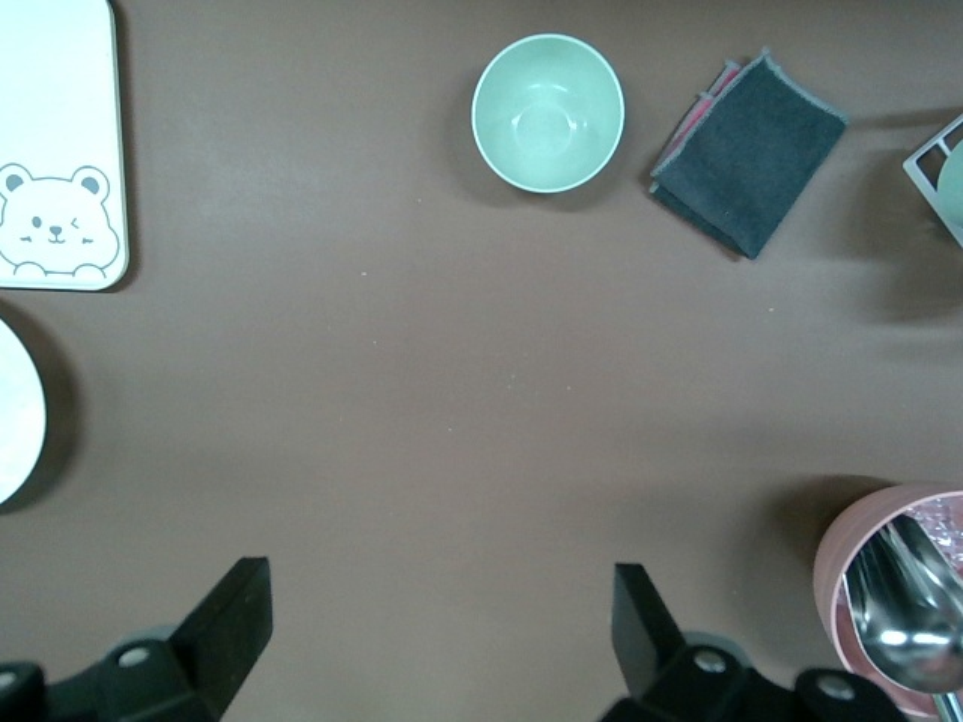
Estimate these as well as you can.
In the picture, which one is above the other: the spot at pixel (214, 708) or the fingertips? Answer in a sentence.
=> The fingertips appear above the spot at pixel (214, 708) in the picture.
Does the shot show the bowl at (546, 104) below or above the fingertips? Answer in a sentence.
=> In the shot, the bowl at (546, 104) is above the fingertips.
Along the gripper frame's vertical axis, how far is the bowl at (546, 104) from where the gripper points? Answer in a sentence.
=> The gripper's vertical error to the bowl at (546, 104), expressed in its own frame, is 23.9 centimeters up.
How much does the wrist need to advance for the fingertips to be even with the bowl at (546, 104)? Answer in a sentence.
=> The bowl at (546, 104) lies ahead of the gripper tips, along the gripper axis, by 35.6 centimeters.
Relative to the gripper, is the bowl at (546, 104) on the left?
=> No.
